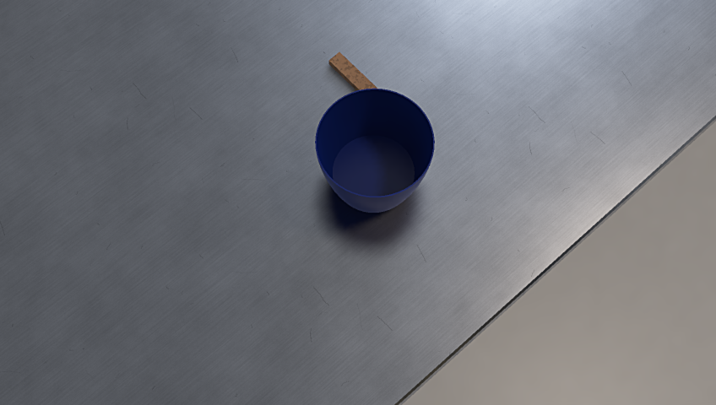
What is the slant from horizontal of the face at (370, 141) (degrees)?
0

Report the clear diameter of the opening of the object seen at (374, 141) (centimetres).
9.0

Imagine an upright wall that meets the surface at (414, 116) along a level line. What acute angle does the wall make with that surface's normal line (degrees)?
83

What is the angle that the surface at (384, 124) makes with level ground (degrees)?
77

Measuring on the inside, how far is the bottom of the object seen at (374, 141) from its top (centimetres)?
6.3

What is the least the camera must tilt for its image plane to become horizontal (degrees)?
20

